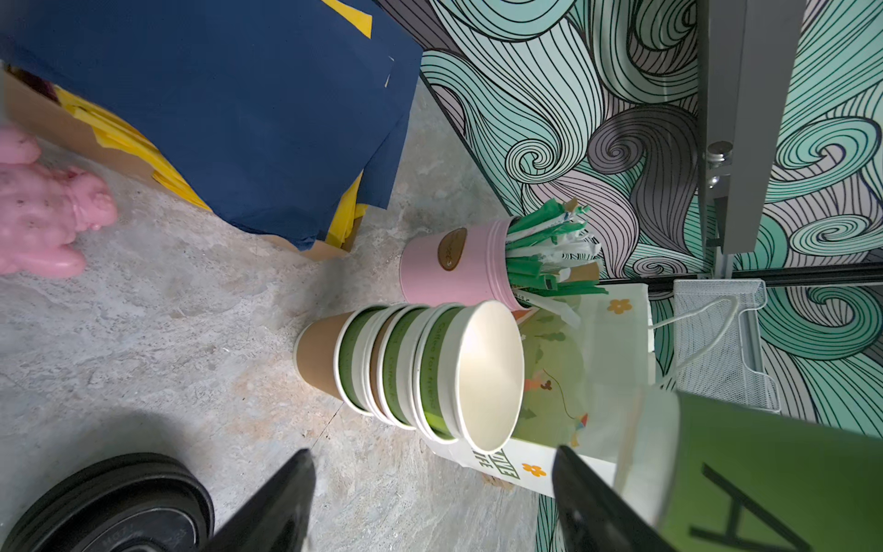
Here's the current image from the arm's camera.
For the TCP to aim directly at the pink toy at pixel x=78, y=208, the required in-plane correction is twenty-one centimetres to the left and four centimetres up.
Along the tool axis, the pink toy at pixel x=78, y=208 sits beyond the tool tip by twelve centimetres.
